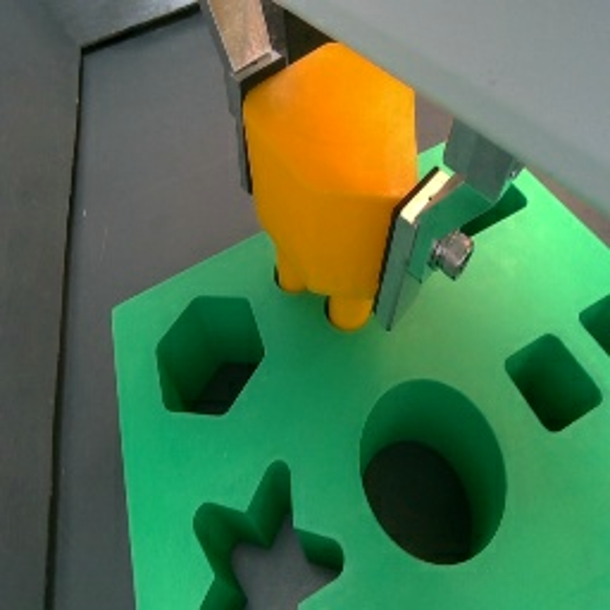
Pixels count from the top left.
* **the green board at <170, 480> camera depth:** 15 cm.
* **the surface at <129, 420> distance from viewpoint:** 16 cm.
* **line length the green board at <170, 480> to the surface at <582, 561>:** 14 cm.
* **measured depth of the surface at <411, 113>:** 13 cm.
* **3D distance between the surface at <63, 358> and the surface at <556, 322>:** 28 cm.
